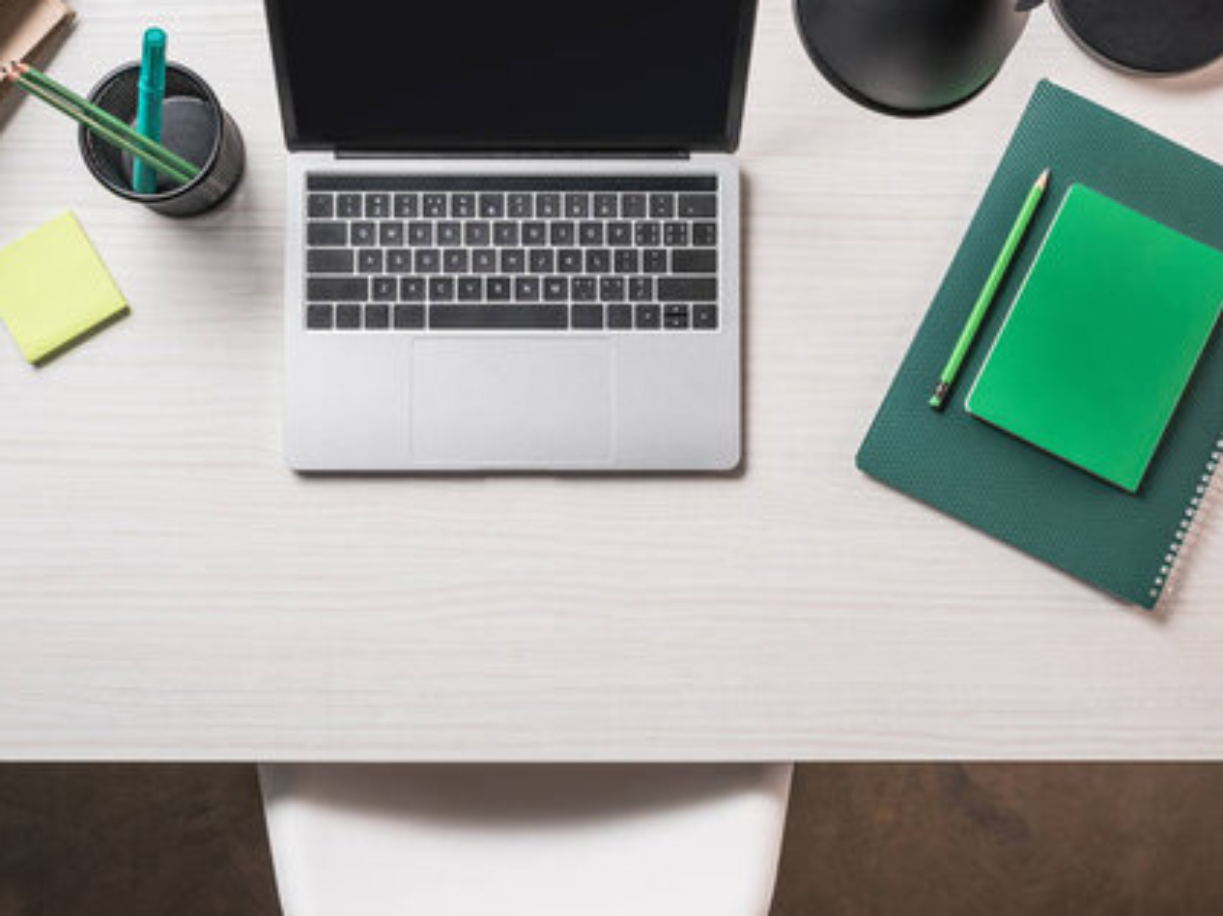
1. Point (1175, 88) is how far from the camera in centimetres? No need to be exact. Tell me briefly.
Measured from the camera, point (1175, 88) is 112 cm away.
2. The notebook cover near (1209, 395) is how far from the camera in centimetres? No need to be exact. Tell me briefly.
Measured from the camera, the notebook cover near (1209, 395) is 109 cm away.
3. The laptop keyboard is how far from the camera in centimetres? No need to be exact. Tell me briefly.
Measured from the camera, the laptop keyboard is 108 cm away.
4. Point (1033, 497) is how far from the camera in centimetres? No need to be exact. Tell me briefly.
Measured from the camera, point (1033, 497) is 108 cm away.
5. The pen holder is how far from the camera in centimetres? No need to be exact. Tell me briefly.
Measured from the camera, the pen holder is 108 cm away.
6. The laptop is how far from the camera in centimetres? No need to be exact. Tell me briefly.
Measured from the camera, the laptop is 108 cm away.
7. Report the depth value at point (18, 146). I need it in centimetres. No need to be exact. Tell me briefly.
Point (18, 146) is at a depth of 111 cm.
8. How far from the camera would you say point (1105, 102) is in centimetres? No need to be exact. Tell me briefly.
The estimated depth of point (1105, 102) from the camera is 112 cm.
